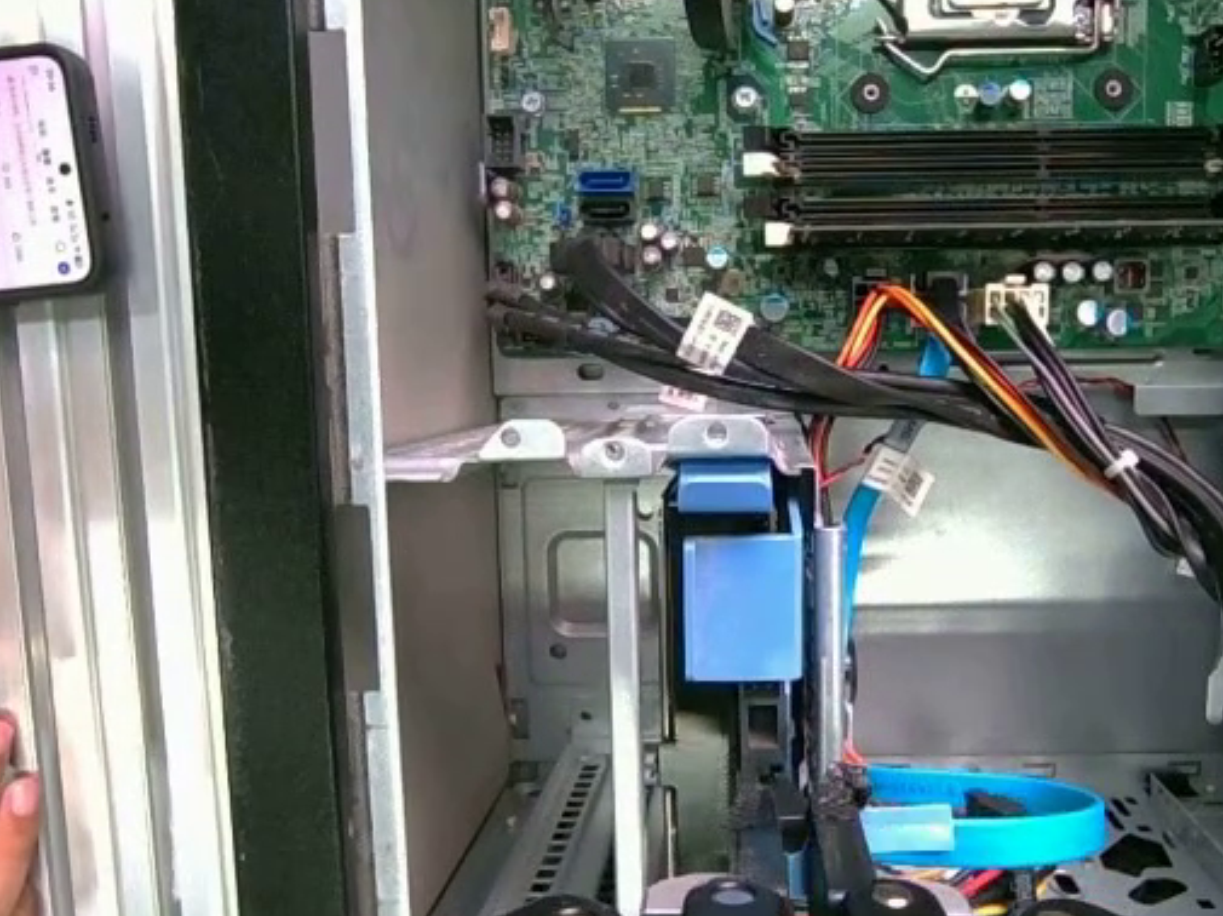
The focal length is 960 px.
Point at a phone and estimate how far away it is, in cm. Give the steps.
Pixel: (35, 214)
Edges: (36, 44), (36, 296)
Apparent size = 296 − 44 = 252 px
Physical size ≈ 8.0 cm
Distance = focal length × physical size / apparent size = 960 × 8.0 / 252 = 30.5 cm
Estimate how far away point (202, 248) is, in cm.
14.8
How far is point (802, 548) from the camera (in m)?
0.17
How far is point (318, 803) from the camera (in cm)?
15.8
